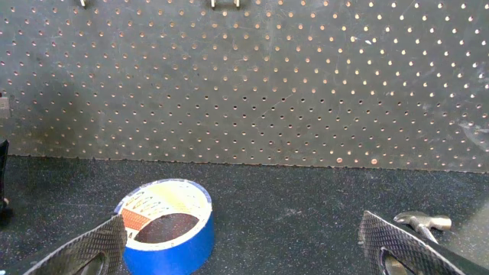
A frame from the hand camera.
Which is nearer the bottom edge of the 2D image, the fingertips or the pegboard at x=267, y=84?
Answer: The fingertips.
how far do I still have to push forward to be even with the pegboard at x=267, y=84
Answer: 249 mm.
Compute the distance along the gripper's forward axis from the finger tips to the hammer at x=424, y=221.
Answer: 133 mm.
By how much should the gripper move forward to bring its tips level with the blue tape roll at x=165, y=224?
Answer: 129 mm.
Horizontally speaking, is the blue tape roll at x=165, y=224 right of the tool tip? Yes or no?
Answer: No.
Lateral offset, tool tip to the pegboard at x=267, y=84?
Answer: Right 26 mm.
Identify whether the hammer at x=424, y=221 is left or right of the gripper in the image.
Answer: Right.
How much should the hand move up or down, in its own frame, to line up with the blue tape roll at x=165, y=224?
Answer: Down 146 mm.
